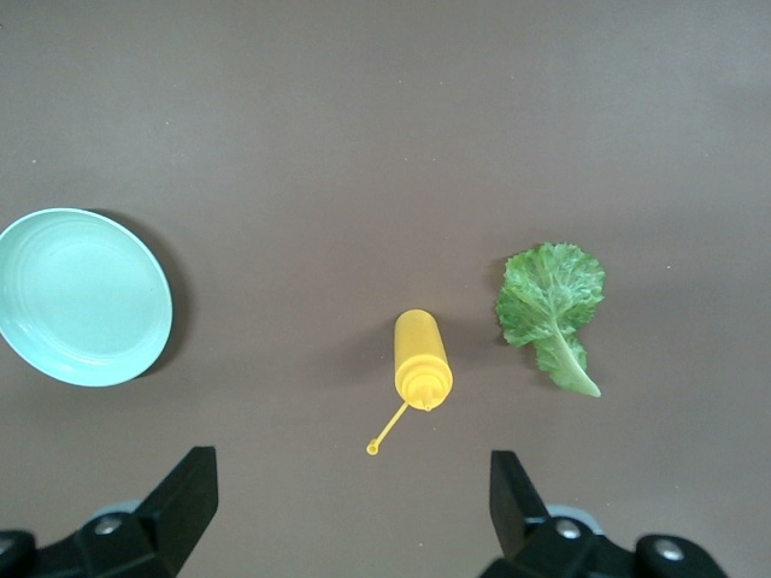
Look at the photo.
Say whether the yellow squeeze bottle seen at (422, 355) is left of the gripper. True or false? false
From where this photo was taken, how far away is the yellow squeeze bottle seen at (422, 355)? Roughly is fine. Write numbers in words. three hundred eighty-nine millimetres
